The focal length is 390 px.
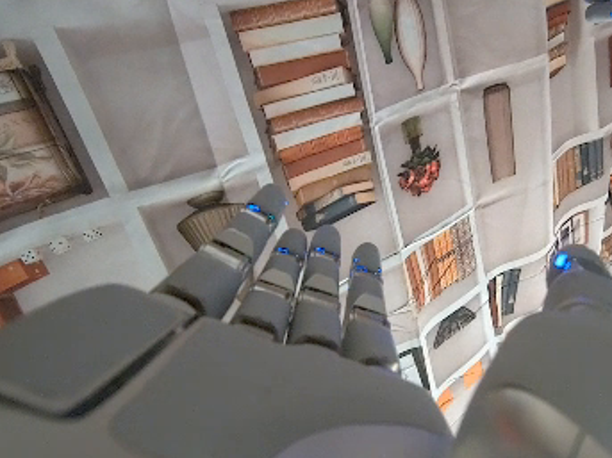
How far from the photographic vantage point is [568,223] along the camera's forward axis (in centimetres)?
80.6

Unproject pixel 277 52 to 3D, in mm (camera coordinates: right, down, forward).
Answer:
(-27, -189, 488)

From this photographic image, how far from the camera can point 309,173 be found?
53.1 cm

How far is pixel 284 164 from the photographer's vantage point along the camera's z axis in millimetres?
518

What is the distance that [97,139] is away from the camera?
1.463 ft

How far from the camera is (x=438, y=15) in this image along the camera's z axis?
0.59 metres

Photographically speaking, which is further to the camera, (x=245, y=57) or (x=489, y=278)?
(x=489, y=278)

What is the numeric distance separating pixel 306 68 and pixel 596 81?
0.67m

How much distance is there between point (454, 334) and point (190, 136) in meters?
0.55

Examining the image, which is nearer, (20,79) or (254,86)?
(20,79)

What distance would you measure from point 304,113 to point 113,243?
250 mm

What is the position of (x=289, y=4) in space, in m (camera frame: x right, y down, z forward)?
(-0.013, -0.236, 0.478)

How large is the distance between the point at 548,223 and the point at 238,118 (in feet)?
2.17

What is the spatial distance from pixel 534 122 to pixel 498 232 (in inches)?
8.03

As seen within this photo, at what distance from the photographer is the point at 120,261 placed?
476mm

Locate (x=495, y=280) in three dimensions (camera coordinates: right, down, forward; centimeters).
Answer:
(38.5, 9.7, 74.1)

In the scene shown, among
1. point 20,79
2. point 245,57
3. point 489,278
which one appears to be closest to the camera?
point 20,79

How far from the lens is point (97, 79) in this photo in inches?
17.05

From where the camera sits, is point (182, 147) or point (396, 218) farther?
point (396, 218)

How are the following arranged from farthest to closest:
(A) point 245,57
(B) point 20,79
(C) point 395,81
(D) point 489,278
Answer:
(D) point 489,278
(C) point 395,81
(A) point 245,57
(B) point 20,79

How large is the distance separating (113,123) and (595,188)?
0.95 metres

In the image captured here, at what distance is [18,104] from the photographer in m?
0.42

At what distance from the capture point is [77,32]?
417mm
